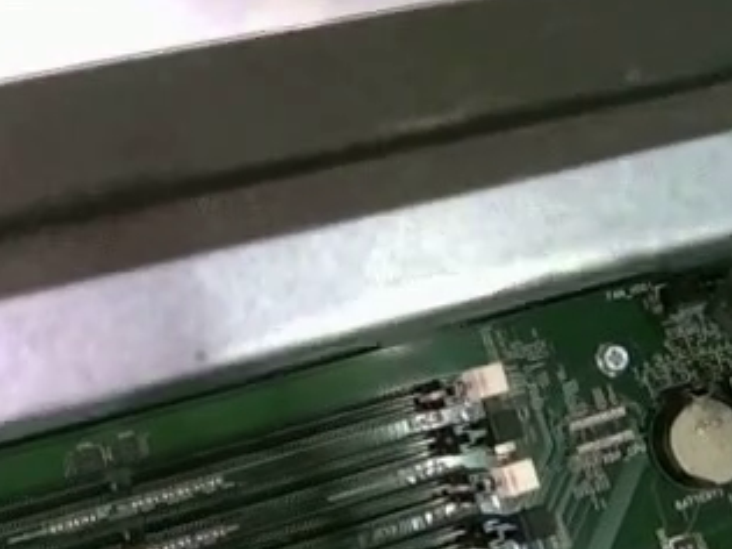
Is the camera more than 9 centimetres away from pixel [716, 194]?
no
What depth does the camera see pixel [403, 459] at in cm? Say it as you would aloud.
twenty centimetres
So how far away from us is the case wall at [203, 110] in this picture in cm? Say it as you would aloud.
five centimetres
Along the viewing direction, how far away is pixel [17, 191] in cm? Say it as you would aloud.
five centimetres
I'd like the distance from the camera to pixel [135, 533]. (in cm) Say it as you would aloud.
eighteen centimetres
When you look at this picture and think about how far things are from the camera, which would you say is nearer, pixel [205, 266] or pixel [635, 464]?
pixel [205, 266]
